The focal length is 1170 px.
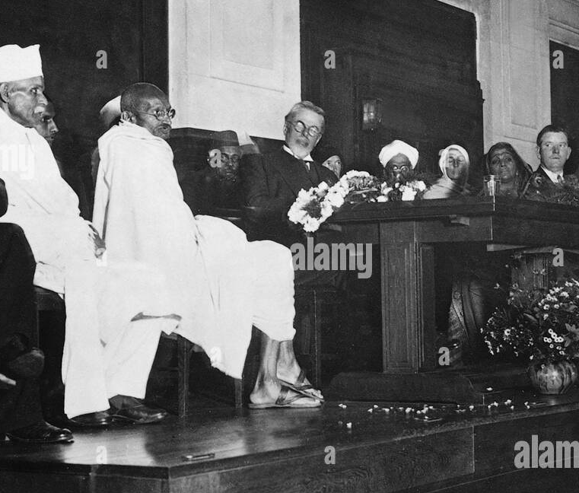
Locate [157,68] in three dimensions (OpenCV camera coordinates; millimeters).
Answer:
(-685, -919, 6122)

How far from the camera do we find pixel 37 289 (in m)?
4.09

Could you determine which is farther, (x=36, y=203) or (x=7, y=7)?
(x=7, y=7)

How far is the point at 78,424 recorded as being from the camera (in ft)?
13.4

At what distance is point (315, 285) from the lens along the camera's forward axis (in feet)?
16.8

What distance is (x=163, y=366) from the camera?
4.76 m

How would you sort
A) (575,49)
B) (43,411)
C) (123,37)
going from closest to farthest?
1. (43,411)
2. (123,37)
3. (575,49)

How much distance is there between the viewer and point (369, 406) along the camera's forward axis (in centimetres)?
461

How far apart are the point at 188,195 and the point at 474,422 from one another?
6.72ft

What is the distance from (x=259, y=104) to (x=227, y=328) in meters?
2.42

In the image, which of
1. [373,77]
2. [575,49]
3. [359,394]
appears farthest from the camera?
[575,49]

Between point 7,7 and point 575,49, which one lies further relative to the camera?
point 575,49

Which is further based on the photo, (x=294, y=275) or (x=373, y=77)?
(x=373, y=77)

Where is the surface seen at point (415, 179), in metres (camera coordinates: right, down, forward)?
(0.57, -0.30, 5.22)

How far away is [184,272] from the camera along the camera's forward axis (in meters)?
4.50

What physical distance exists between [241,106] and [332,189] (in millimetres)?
1807

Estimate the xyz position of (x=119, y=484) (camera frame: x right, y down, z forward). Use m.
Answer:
(-0.43, 0.60, 2.94)

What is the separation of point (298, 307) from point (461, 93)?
13.4 ft

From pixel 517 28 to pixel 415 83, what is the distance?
5.71 feet

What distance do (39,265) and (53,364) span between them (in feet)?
1.18

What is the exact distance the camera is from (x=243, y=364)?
4.62 metres

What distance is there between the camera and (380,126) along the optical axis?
7866 millimetres

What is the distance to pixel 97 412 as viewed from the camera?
4.12 meters
